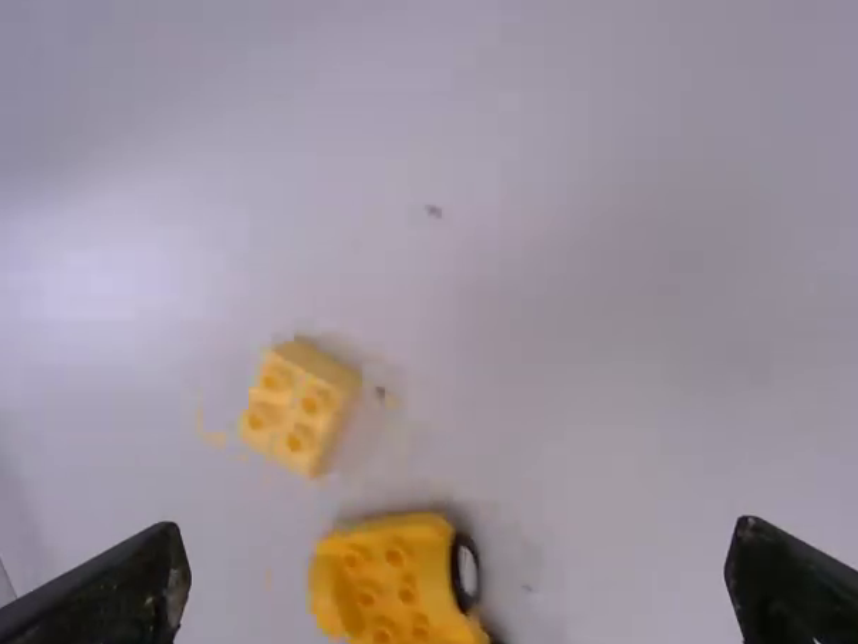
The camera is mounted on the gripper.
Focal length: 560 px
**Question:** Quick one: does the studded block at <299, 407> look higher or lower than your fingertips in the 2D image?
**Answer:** higher

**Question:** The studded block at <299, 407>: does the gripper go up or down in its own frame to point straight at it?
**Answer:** down

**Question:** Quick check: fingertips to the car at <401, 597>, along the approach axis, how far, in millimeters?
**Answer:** 68 mm

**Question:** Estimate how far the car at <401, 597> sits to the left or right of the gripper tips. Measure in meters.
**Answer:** left 0.020 m

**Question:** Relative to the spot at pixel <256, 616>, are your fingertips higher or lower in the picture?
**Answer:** higher

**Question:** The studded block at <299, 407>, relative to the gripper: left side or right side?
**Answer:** left

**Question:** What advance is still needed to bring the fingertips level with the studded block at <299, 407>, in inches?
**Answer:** 3.6 in

